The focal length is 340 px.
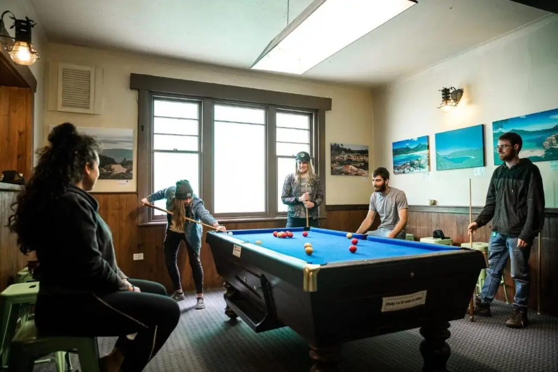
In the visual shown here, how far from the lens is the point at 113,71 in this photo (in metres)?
3.88

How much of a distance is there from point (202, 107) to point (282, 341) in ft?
9.67

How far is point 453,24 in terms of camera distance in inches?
129

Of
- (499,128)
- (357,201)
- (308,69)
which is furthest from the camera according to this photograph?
(357,201)

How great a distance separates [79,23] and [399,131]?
4.02m

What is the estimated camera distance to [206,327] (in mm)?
2904

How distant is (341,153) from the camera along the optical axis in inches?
202

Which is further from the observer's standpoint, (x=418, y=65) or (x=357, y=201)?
(x=357, y=201)

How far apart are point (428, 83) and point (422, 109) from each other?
0.33 m

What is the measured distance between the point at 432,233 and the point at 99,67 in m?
4.42

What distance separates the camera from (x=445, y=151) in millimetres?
4180

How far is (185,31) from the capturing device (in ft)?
11.3

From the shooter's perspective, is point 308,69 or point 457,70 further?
point 457,70

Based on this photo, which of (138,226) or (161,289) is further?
(138,226)

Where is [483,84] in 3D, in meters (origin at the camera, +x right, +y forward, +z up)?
(2.25, 3.77, 1.11)

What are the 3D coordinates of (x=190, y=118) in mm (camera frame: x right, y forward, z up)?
(-1112, 4309, 852)

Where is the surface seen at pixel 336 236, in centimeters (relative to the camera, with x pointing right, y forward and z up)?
(50, 299, -44)

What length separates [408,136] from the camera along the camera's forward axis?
473 centimetres

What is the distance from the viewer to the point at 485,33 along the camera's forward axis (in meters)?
3.47

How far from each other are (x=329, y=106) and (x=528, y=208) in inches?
113

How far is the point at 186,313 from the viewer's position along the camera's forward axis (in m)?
3.27

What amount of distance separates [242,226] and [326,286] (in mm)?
2952

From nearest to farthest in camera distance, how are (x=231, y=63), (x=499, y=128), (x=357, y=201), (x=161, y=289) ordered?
(x=161, y=289) → (x=499, y=128) → (x=231, y=63) → (x=357, y=201)
